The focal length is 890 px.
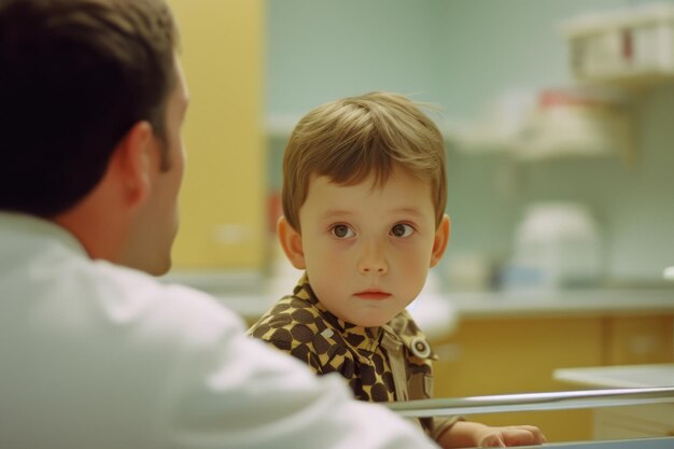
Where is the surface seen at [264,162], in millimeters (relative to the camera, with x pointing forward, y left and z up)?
(2381, 195, 168)

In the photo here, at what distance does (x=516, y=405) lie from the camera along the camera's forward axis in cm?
53

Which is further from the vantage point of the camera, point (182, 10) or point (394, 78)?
point (394, 78)

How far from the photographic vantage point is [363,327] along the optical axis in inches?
27.4

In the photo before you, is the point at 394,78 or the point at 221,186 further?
the point at 394,78

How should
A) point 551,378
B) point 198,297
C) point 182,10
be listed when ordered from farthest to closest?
1. point 182,10
2. point 551,378
3. point 198,297

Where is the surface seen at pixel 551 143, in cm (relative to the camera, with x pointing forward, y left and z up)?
(236, -57, 22)

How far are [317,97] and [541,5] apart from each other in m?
0.70

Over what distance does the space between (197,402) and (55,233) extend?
0.38ft

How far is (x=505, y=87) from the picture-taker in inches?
107

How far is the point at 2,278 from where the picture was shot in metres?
0.42

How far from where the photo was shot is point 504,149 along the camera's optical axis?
2.63 meters

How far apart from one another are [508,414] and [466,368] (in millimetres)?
471

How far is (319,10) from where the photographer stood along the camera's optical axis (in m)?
2.61

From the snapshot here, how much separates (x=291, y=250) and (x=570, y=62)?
179 cm

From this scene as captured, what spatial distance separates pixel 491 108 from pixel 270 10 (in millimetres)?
717

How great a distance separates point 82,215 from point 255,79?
5.58ft

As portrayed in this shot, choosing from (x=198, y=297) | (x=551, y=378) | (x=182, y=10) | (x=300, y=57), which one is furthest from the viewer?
(x=300, y=57)

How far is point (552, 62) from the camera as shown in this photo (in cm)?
255

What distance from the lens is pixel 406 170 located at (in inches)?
26.3

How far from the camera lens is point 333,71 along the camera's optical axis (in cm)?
263

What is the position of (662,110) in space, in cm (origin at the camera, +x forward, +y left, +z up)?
(227, -83, 29)

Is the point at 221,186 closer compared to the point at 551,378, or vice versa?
the point at 551,378
